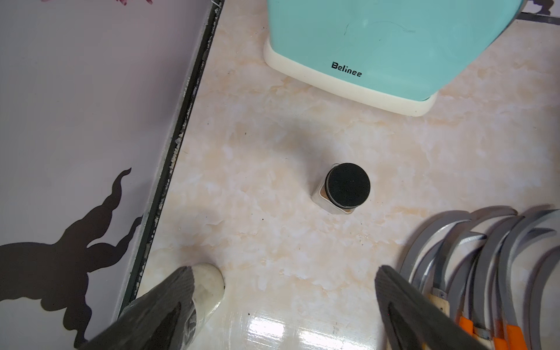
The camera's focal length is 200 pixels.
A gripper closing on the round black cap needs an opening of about 4.3 cm.
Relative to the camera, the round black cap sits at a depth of 19.2 cm.
